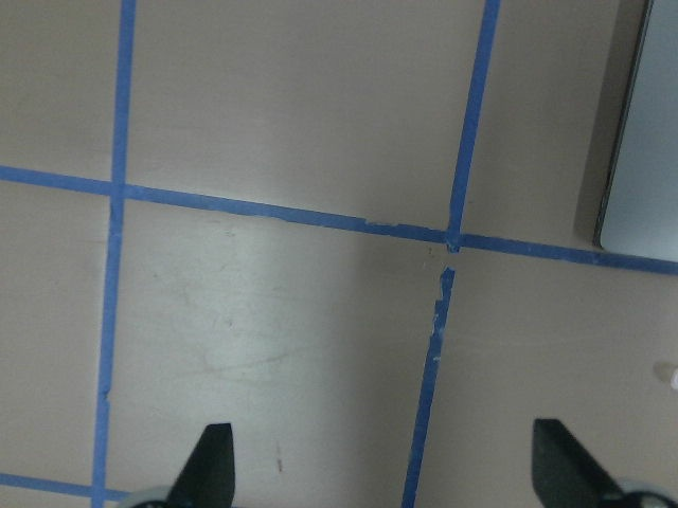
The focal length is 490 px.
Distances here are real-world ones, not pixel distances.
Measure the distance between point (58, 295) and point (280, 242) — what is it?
0.550ft

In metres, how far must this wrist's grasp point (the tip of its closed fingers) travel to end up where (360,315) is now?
0.20

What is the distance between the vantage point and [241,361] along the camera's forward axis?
0.37 meters

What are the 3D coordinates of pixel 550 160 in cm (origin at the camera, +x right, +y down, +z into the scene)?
(14.6, -6.7, 34.3)

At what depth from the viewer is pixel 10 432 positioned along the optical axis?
1.238 feet

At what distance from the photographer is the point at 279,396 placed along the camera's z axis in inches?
14.64

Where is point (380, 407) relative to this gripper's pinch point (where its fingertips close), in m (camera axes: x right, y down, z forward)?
(0.017, 0.058, 0.213)

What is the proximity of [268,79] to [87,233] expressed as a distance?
6.67 inches

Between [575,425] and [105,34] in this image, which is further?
[575,425]

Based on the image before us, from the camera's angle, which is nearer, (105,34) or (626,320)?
(105,34)

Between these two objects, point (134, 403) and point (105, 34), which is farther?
point (134, 403)

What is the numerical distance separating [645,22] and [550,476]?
0.32 metres

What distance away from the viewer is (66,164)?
0.34 metres

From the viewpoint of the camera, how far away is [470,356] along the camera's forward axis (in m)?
0.37

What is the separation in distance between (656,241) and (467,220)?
0.432 feet

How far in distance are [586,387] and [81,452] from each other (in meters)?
0.39

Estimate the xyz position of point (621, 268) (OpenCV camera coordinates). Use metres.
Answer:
(0.202, 0.009, 0.354)

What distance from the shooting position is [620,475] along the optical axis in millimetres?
380

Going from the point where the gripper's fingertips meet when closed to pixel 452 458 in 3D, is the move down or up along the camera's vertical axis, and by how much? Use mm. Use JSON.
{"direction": "down", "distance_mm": 99}

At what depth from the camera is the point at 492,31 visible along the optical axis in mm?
330

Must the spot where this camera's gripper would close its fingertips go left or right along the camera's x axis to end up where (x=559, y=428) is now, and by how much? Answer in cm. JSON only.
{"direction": "right", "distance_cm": 4.8}

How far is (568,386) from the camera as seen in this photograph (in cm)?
36.9

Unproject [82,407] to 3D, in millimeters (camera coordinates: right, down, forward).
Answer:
(-198, 116, 374)

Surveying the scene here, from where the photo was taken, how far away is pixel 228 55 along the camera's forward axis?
33.3 centimetres

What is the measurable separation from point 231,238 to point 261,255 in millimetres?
24
